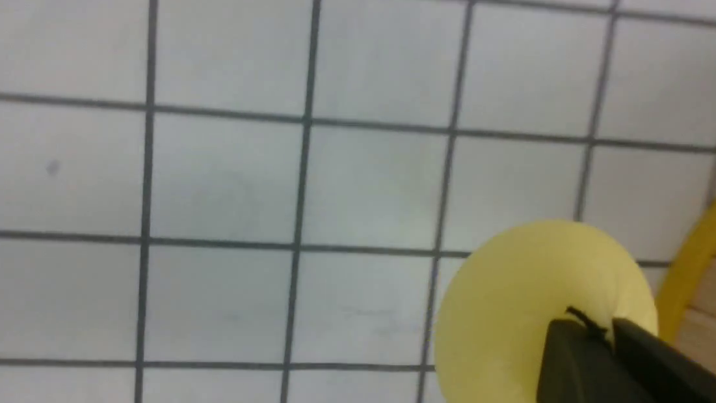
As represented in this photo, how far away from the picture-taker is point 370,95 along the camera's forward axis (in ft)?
0.65

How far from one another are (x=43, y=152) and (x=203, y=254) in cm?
5.9

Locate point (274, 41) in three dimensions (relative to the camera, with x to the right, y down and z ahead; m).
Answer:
(-0.027, -0.052, 0.192)

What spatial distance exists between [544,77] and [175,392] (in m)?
0.17

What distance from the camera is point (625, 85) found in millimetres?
208

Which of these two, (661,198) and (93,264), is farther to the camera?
(661,198)

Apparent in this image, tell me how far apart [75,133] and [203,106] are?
4.1 cm

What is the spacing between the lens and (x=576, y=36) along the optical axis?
0.668ft

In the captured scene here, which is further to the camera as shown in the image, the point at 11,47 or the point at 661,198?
the point at 661,198

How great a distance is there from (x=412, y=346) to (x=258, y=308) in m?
0.06

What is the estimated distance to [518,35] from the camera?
20.1 centimetres

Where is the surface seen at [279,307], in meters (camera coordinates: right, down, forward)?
(-0.027, 0.037, 0.203)

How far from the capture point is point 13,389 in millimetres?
195

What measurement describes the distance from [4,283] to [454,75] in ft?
0.54

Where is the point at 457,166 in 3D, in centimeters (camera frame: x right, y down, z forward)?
(3.5, -1.2, 20.5)

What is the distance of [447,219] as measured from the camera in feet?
0.68

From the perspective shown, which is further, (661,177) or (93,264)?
(661,177)

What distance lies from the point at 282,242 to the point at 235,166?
30mm

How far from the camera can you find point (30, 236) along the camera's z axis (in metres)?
0.19

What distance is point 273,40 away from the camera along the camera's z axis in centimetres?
19.2

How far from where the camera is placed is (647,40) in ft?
0.68
